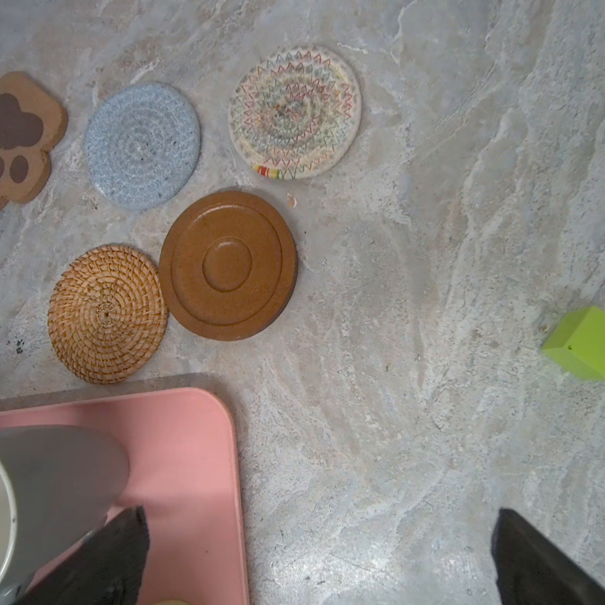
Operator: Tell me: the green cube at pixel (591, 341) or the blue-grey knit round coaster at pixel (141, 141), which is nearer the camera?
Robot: green cube
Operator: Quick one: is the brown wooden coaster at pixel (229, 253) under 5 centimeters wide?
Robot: nope
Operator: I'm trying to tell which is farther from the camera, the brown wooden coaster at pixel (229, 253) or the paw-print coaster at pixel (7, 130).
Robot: paw-print coaster
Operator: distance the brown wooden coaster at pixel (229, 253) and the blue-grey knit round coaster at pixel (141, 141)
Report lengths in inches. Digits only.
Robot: 5.1
